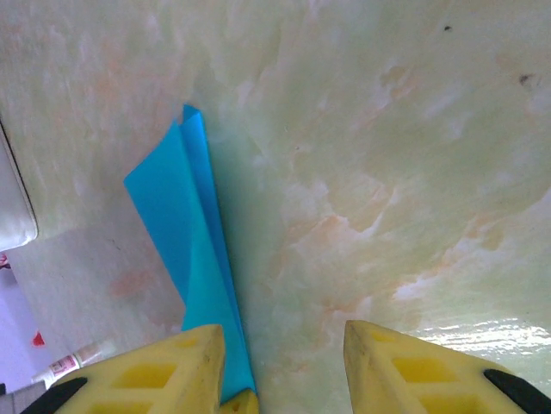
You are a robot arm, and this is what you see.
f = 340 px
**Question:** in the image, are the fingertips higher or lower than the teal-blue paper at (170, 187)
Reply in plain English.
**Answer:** The fingertips are lower in the image.

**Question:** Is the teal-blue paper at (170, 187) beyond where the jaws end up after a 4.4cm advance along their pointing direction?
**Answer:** Yes

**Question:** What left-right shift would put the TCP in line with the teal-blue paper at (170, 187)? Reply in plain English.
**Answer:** The side-to-side move that centers the gripper on the teal-blue paper at (170, 187) is 59mm to the left.

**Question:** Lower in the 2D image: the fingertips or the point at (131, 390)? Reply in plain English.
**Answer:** The point at (131, 390) is lower in the 2D image.

